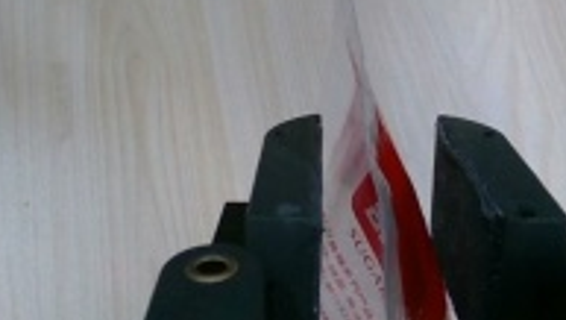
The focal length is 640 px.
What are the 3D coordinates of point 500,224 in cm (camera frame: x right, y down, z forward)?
(2.6, 0.8, 7.4)

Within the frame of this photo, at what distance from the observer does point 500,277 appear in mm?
75

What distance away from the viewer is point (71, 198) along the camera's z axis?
279 millimetres

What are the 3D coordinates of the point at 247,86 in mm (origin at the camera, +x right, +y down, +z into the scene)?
(-16, -35, 300)

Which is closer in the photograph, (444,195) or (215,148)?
(444,195)

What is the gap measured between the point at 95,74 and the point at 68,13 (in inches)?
1.37

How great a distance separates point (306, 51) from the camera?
30.7cm

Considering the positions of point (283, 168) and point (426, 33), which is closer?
point (283, 168)

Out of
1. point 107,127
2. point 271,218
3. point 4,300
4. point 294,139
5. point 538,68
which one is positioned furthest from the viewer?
point 538,68

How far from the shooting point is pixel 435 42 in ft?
1.032

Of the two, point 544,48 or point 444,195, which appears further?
point 544,48

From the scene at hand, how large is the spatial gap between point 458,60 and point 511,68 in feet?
0.091

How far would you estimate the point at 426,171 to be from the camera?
29.4cm

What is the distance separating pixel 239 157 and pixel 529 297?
0.724 ft

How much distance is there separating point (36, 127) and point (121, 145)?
0.038m

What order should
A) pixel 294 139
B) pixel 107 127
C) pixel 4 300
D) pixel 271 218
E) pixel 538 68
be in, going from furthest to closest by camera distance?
1. pixel 538 68
2. pixel 107 127
3. pixel 4 300
4. pixel 294 139
5. pixel 271 218

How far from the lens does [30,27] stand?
301 millimetres

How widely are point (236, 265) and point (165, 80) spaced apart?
0.238m

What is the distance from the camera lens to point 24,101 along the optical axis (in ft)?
0.953

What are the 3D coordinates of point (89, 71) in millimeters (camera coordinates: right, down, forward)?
(-88, -41, 297)

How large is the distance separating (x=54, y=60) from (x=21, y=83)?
0.057 feet

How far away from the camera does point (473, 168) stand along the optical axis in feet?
0.275

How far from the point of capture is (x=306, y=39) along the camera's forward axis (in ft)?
1.015
